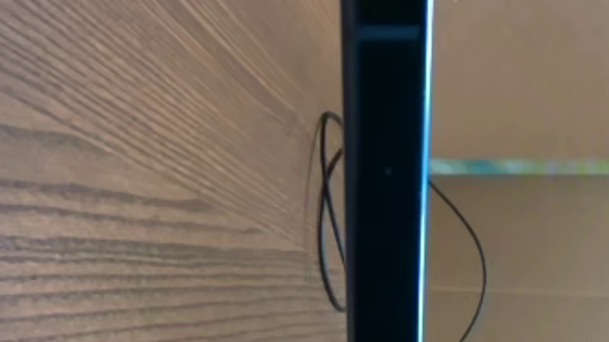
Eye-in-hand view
Tell me the distance between the camera and point x=207, y=275. Report lengths in inches. Return JSON.
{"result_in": 13.5}

How far does the camera sit from point x=472, y=260 in inches? Return JSON.
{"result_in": 39.9}

32 in: is point x=256, y=136 farther than that from the camera? Return JSON.
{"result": false}

Is point x=94, y=39 less than 20 in away from where the picture was taken? Return JSON.
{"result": true}

Work out which of point x=181, y=156 and point x=236, y=19 is closer to the camera. Return JSON.
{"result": "point x=181, y=156"}

Can you tell how far point x=200, y=64 is from the camera in inches? Return JSON.
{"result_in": 13.5}

